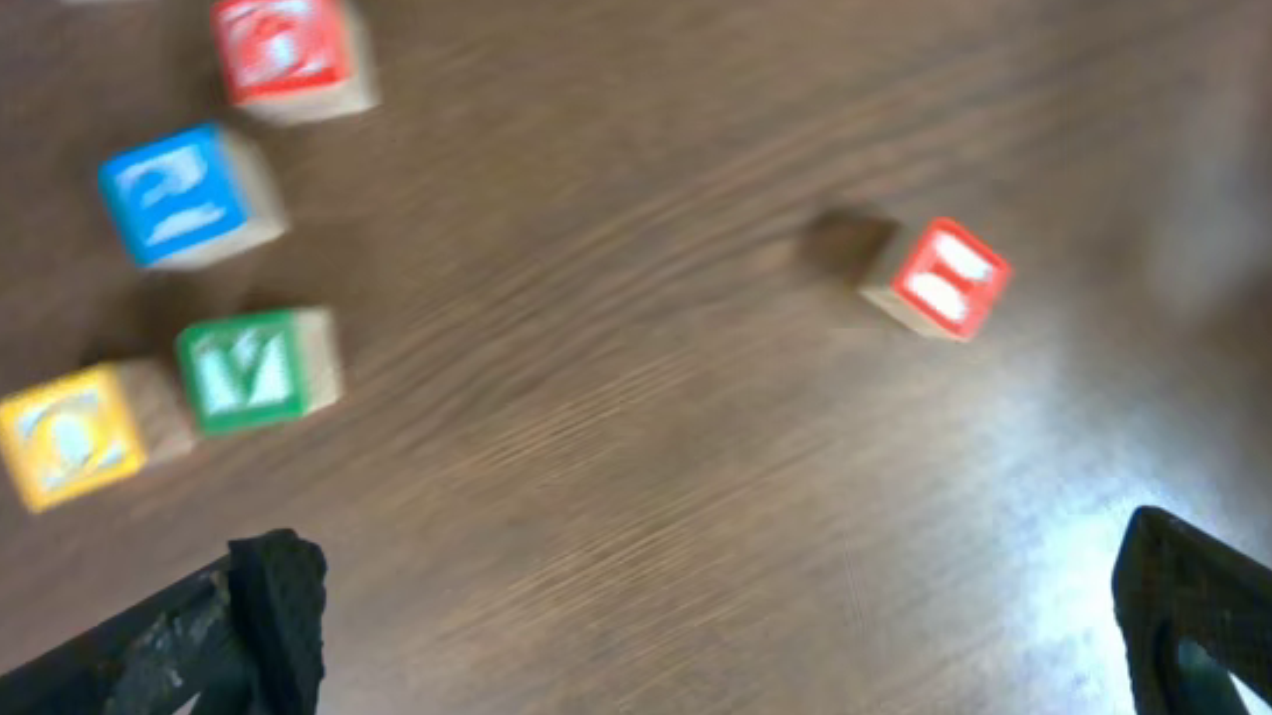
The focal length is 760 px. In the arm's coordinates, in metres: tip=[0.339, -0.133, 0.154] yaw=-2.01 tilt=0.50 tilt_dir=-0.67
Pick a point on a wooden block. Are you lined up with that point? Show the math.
Wooden block: pixel (935, 280)
Where the gripper would land: (630, 411)
Gap right in the image ≈ 0.096 m
Gap up in the image ≈ 0.045 m
Image right, in the arm's axes = (cos(yaw), sin(yaw)) = (cos(-2.01), sin(-2.01)) = (-0.425, -0.905)
Image up, in the arm's axes = (-sin(yaw), cos(yaw)) = (0.905, -0.425)
Move = gap right × image right + gap up × image up = 0.096 × (-0.425, -0.905) + 0.045 × (0.905, -0.425) = (0.000, -0.106) m
Goal = tip + move = (0.339, -0.133) + (0.000, -0.106) = (0.339, -0.239) m
Distance to move = √(0.000² + (-0.106)²) = 0.106 m
Lined up (within 0.02 m)? 0.106 ≥ 0.02, so no
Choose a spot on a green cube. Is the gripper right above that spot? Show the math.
Green cube: pixel (262, 366)
Where the gripper would land: (630, 411)
Gap right in the image ≈ -0.106 m
Gap up in the image ≈ 0.016 m
Image right, in the arm's axes = (cos(yaw), sin(yaw)) = (cos(-2.01), sin(-2.01)) = (-0.425, -0.905)
Image up, in the arm's axes = (-sin(yaw), cos(yaw)) = (0.905, -0.425)
Move = gap right × image right + gap up × image up = -0.106 × (-0.425, -0.905) + 0.016 × (0.905, -0.425) = (0.060, 0.089) m
Goal = tip + move = (0.339, -0.133) + (0.060, 0.089) = (0.399, -0.044) m
Distance to move = √(0.060² + 0.089²) = 0.107 m
Lined up (within 0.02 m)? 0.107 ≥ 0.02, so no
